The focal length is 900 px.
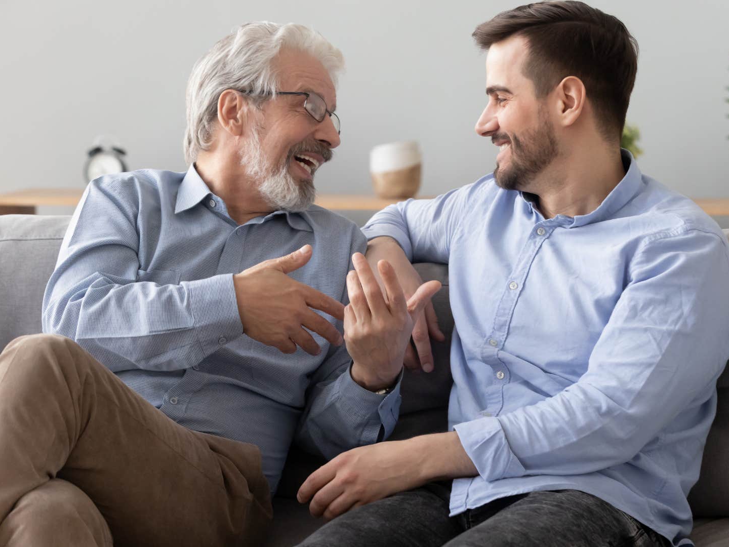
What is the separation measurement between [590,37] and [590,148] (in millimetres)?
199

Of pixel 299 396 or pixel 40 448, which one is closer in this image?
pixel 40 448

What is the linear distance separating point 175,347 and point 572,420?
669 mm

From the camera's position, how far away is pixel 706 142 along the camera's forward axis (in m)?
3.49

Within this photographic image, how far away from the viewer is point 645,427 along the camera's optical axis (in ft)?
4.32

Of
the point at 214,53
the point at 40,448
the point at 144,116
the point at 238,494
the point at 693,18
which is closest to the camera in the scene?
the point at 40,448

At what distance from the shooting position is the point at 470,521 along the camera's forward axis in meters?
1.37

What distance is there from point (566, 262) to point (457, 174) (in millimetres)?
2293

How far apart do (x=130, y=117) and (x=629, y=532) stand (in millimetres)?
3284

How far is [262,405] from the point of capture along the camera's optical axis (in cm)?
167

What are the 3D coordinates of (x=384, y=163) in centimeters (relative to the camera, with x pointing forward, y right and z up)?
(344, 8, 42)

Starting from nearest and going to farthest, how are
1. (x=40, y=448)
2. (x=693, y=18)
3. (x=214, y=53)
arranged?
(x=40, y=448)
(x=214, y=53)
(x=693, y=18)

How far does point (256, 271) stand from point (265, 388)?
0.26 metres

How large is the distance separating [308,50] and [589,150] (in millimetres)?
638

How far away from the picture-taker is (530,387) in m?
1.51

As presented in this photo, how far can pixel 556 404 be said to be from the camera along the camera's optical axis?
134cm

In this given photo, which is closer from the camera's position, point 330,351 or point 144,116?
point 330,351

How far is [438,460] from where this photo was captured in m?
1.38

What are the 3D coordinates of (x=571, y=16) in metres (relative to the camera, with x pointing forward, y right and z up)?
(1.60, 0.37, 0.46)

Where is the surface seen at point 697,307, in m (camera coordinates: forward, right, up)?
(1.32, 0.49, -0.05)

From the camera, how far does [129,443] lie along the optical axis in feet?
4.33

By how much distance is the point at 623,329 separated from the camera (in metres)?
1.33

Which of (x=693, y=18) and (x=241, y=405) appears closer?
(x=241, y=405)
